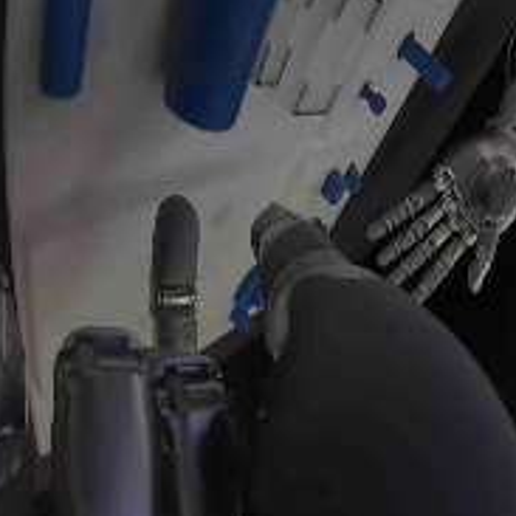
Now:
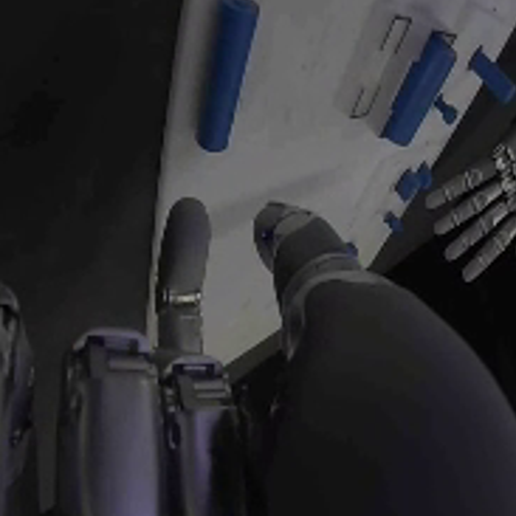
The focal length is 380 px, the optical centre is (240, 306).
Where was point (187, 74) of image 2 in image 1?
out of view
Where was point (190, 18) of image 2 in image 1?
out of view
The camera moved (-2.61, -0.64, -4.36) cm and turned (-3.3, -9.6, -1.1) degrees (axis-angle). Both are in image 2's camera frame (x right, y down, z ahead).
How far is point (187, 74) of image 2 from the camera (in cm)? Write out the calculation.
In image 1: out of view, so can't triangulate
Estimated depth ≈ 13.4 cm
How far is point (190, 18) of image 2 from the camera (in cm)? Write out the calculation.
In image 1: out of view, so can't triangulate
Estimated depth ≈ 11.7 cm
